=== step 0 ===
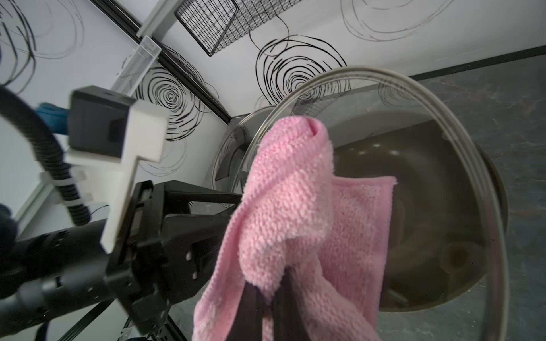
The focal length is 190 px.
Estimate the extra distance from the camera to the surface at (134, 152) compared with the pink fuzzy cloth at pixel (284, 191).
Approximately 28 millimeters
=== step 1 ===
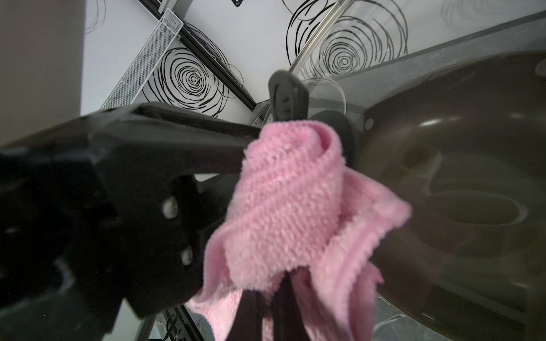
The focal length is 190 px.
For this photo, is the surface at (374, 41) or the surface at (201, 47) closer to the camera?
The surface at (374, 41)
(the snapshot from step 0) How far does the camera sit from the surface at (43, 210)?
Approximately 519 millimeters
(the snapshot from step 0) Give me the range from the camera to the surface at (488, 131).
Approximately 323 millimeters
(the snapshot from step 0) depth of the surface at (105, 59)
Approximately 600 millimeters
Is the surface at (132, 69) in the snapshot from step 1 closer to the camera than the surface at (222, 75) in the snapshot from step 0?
Yep
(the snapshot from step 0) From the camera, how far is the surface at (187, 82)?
Approximately 784 millimeters
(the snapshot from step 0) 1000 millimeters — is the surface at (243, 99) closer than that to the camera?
Yep
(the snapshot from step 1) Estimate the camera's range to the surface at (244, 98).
Approximately 836 millimeters
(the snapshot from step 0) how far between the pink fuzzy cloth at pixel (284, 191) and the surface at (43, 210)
Approximately 763 millimeters
